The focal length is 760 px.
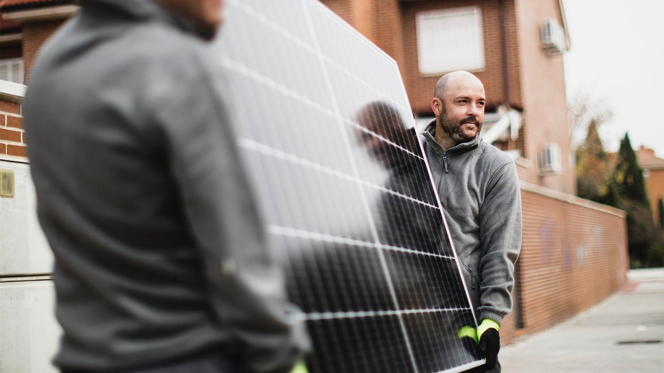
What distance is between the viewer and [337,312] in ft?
6.59

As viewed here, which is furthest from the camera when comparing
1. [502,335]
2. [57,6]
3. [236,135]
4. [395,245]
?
[57,6]

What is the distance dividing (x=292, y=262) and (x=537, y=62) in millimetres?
23884

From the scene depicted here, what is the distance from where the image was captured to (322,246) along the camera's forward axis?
1.99 m

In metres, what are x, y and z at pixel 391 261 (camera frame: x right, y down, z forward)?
(0.19, 0.24, 2.42)

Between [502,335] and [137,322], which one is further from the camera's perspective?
[502,335]

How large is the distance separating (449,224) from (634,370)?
24.2 ft

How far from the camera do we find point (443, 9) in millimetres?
22141

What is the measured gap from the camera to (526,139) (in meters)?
21.7

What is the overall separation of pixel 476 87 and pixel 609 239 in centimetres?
2591

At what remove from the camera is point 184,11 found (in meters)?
1.56

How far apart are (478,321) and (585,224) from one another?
19.7 metres

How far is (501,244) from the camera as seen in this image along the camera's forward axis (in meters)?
3.57

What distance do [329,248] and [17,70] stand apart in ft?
69.7

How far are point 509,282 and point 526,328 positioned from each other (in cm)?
1069

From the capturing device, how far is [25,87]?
482cm

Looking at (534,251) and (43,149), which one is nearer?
(43,149)

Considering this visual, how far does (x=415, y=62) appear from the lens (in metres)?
22.0

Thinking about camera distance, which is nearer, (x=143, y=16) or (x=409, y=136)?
(x=143, y=16)

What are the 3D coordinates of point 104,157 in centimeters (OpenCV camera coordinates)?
(-44, -6, 146)

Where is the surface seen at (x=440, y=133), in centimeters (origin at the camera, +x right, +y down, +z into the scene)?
(57, -28, 404)

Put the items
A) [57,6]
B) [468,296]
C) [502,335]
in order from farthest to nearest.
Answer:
[57,6] → [502,335] → [468,296]

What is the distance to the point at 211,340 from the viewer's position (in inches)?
59.6
